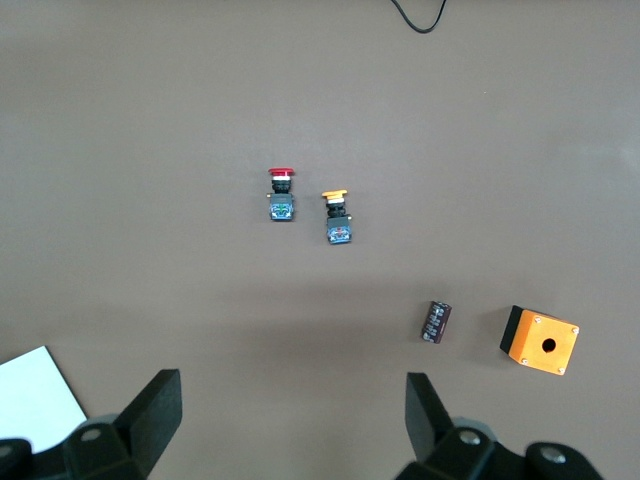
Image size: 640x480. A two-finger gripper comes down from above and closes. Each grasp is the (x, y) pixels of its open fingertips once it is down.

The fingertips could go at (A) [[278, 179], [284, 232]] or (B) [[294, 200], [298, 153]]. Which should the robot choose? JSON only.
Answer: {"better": "A", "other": "finger_hits_object"}

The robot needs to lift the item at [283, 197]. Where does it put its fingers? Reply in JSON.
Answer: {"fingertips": [[266, 206], [300, 206]]}

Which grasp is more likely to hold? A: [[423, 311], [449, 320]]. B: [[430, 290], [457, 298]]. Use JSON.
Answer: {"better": "A", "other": "misses"}

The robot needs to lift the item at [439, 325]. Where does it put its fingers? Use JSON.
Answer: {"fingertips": [[415, 313], [454, 321]]}

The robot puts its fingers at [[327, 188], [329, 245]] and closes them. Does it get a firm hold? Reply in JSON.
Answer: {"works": true}

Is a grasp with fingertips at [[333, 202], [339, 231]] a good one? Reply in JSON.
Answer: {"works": false, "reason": "too_narrow"}

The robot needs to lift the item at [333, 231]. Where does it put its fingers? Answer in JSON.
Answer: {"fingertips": [[320, 218], [355, 214]]}

